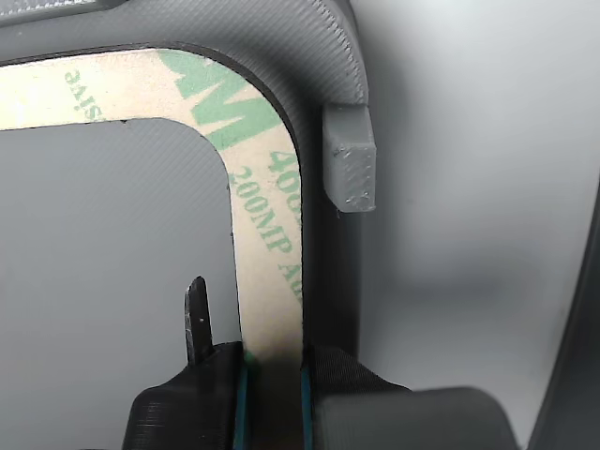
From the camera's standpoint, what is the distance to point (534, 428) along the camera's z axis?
0.236 m

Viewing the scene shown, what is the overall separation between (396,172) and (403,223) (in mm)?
17

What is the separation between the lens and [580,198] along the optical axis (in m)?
0.184

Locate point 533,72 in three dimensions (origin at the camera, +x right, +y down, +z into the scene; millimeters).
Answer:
(62, -47, 165)

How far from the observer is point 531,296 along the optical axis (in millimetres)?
203

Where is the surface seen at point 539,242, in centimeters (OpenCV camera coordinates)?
(7.2, 0.1, 19.2)

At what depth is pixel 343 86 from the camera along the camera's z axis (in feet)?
0.400

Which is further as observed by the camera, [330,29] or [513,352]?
[513,352]

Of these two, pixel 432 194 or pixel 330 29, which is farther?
pixel 432 194

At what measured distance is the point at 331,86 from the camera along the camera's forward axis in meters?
0.122

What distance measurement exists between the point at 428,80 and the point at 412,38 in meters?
0.013

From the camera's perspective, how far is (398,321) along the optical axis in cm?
20.8

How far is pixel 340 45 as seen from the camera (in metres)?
0.117

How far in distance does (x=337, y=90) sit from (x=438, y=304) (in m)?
0.102

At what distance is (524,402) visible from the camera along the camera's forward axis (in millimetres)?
228

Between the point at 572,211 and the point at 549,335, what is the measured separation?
4.9cm

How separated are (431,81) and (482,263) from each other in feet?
0.203

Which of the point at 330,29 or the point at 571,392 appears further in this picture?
the point at 571,392

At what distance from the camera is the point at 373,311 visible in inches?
8.11

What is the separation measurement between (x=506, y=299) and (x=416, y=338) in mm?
33

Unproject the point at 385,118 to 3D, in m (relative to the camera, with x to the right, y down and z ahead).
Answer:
(0.020, -0.033, 0.173)
